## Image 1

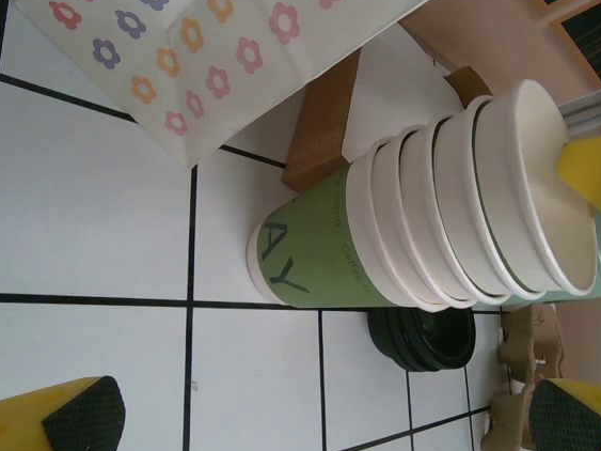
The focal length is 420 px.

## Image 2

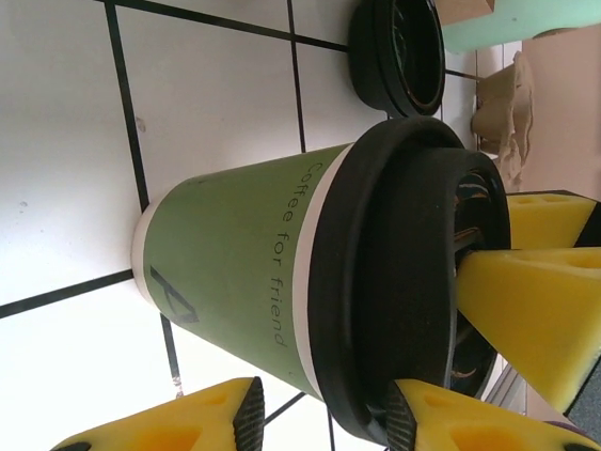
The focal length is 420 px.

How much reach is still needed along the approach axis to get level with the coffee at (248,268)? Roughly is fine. 23 mm
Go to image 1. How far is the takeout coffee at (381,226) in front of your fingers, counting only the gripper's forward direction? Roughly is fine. 93 mm
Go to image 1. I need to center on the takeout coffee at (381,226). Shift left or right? Right
